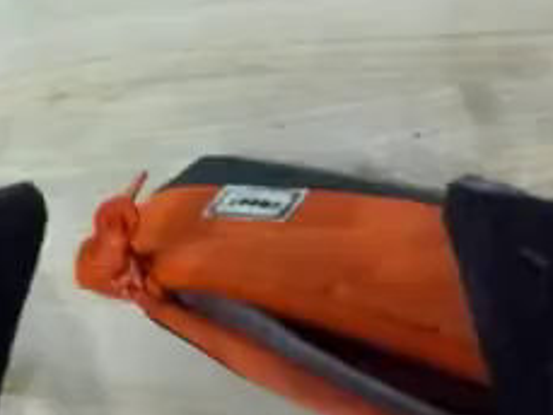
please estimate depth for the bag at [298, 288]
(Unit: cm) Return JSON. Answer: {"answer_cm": 26.3}
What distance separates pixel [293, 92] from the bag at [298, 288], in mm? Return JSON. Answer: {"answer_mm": 133}
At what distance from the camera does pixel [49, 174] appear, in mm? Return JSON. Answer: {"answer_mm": 429}
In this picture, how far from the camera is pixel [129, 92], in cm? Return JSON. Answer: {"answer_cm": 41.1}
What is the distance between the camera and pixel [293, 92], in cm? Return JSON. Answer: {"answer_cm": 37.5}
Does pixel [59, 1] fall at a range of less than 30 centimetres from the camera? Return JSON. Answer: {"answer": false}
